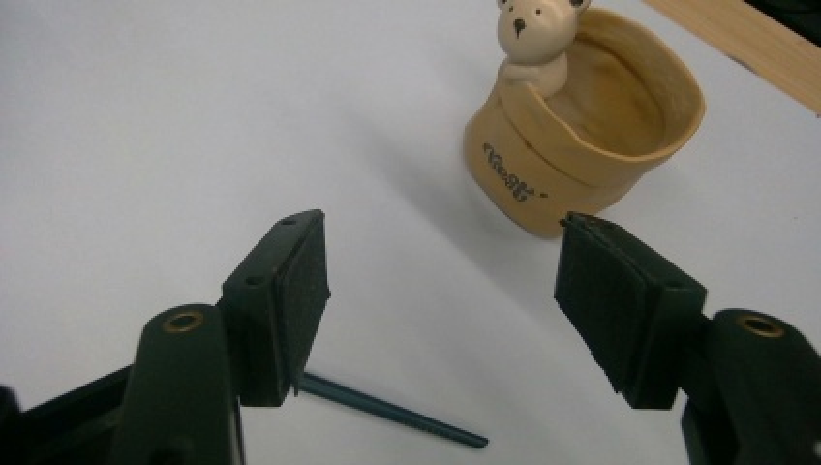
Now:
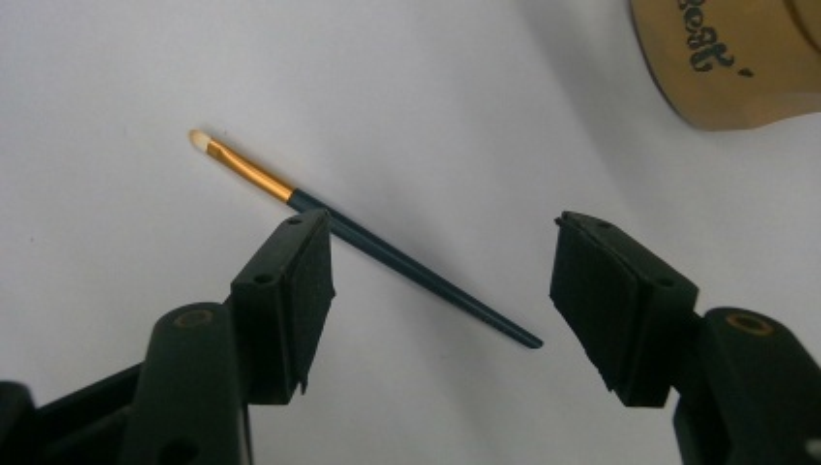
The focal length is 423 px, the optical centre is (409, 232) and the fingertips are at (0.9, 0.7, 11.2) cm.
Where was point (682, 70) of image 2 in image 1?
[512, 202]
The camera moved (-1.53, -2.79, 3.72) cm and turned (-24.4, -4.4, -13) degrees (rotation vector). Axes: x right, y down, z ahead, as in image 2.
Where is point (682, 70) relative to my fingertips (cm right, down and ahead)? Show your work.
In image 1: (512, 202)
Lens distortion: small
Without the rotation = (512, 202) rotated by (24.4, 4.4, 13) degrees = (589, 35)
Parallax in x = 589 - 682 = -93 px
Pixels from centre = 589 - 409 = 180 px
Depth = (focal length · move right - pixels from centre · move ahead) / parallax = (423 · (-1.53) - 180 · 3.72) / (-93) = (-647.19 - 669.6) / (-93) = -1316.79 / (-93) = 14.2 cm
Right of the camera = (x - centre x) · depth / focal length = (682 - 409) · 14.2 / 423 = 9.2 cm
Down from the camera = (y - centre y) · depth / focal length = (70 - 232) · 14.2 / 423 = -5.4 cm
Offset = (right, down, depth) - fingertips = (9.2, -5.4, 14.2) - (0.9, 0.7, 11.2) = (8.3, -6.1, 3.0) cm
Between the fingers? no
